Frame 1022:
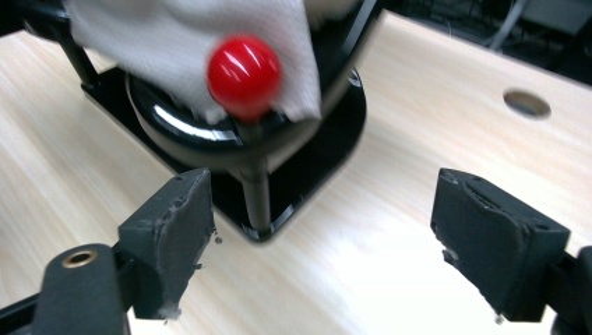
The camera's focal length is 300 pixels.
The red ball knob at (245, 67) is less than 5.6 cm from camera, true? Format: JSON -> {"answer": false}
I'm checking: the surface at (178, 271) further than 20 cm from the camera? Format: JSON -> {"answer": false}
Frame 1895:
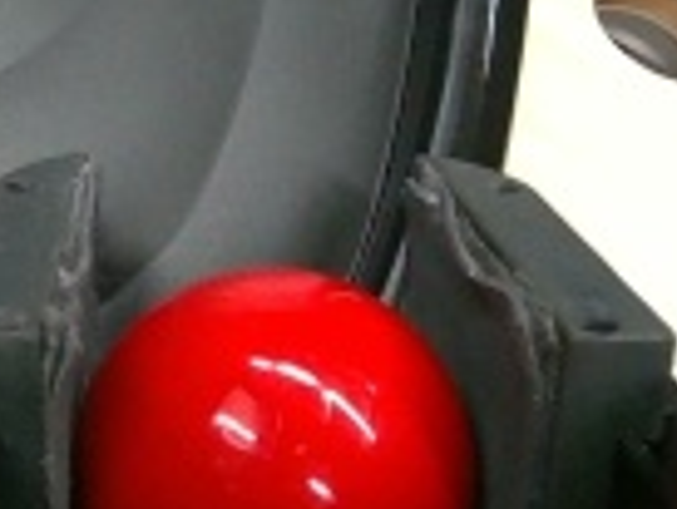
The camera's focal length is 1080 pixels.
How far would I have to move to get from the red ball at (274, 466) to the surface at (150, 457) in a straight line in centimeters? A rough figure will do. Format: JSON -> {"answer_cm": 1}
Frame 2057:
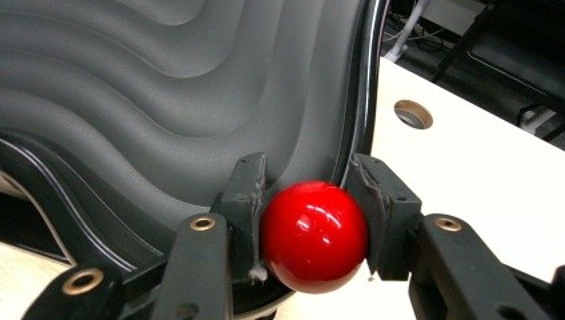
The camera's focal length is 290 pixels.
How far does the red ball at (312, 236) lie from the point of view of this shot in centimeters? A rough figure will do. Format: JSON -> {"answer_cm": 8}
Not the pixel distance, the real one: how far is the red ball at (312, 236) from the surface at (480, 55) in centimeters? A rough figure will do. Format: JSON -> {"answer_cm": 115}
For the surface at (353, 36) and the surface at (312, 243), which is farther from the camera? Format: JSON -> {"answer": "surface at (353, 36)"}
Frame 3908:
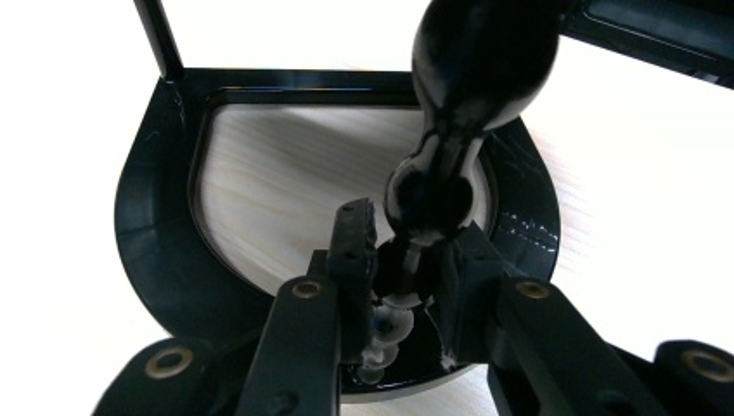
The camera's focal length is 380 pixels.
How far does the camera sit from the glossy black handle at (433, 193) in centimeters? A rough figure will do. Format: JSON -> {"answer_cm": 8}
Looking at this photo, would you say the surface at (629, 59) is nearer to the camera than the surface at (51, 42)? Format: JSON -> {"answer": false}
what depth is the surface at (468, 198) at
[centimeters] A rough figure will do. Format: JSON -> {"answer_cm": 8}
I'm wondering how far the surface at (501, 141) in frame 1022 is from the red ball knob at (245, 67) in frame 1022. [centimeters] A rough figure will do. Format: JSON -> {"answer_cm": 30}
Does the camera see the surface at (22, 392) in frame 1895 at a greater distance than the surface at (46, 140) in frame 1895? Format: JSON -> {"answer": false}
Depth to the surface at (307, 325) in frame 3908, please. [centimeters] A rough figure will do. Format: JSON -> {"answer_cm": 6}
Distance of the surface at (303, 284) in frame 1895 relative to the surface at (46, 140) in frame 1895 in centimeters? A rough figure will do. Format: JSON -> {"answer_cm": 8}
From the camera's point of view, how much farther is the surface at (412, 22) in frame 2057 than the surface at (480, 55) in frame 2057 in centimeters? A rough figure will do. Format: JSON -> {"answer_cm": 48}
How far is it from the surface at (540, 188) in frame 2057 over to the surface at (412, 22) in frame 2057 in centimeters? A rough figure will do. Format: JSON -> {"answer_cm": 137}
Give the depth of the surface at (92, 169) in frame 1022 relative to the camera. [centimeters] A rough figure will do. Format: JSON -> {"answer_cm": 26}
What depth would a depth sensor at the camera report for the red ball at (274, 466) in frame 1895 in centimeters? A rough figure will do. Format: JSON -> {"answer_cm": 8}
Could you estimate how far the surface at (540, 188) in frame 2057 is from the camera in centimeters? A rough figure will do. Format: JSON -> {"answer_cm": 31}
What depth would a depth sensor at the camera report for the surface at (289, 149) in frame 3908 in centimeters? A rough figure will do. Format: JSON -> {"answer_cm": 26}
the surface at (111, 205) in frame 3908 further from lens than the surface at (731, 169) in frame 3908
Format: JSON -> {"answer": false}
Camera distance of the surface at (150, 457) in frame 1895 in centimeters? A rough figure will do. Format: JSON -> {"answer_cm": 8}
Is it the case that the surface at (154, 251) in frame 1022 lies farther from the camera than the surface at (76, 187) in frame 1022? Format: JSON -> {"answer": false}
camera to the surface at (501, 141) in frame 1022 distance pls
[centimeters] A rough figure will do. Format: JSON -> {"answer_cm": 30}
